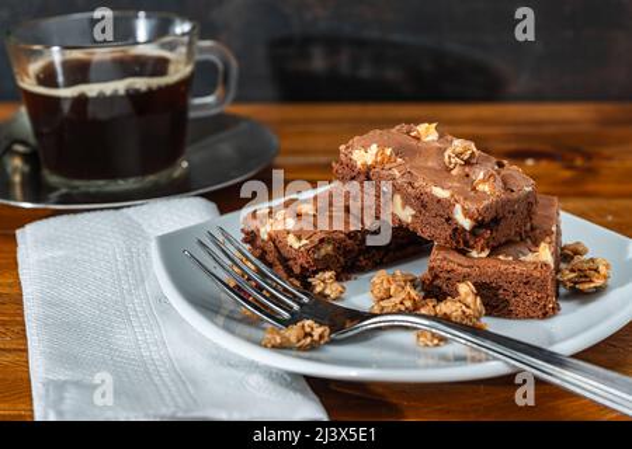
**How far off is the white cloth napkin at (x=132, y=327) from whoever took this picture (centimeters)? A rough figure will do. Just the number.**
54

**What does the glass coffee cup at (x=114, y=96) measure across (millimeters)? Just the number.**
99

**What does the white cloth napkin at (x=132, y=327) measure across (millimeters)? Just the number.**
94

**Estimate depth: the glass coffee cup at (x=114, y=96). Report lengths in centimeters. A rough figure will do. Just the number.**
67

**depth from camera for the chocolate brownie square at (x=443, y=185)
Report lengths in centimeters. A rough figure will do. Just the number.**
56

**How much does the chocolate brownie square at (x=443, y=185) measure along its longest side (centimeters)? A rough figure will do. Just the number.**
8

